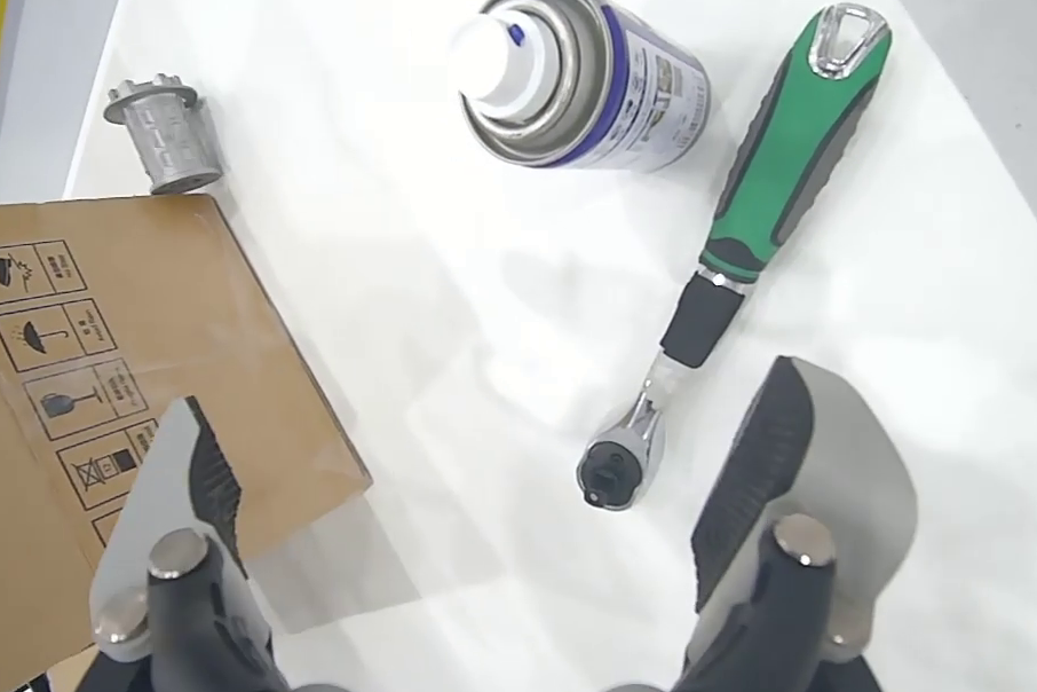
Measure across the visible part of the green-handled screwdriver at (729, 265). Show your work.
Physical span: about 20.8 cm
Edges: (604, 507), (864, 7)
Span in the image = sqrt((864 - 604)^2 + (507 - 7)^2) = 564 px
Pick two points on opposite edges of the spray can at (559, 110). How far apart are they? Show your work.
Physical span: about 4.7 cm
Edges: (523, 165), (626, 11)
Span in the image = sqrt((626 - 523)^2 + (165 - 11)^2) = 185 px
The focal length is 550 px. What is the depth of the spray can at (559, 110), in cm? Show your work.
Depth = focal length * physical span / span in the image = 550 * 4.7 / 185 = 14.0 cm
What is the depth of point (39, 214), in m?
0.292
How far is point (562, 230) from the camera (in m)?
0.252
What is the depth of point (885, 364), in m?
0.197
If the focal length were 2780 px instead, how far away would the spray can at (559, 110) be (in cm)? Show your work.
Depth = focal length * physical span / span in the image = 2780 * 4.7 / 185 = 70.6 cm
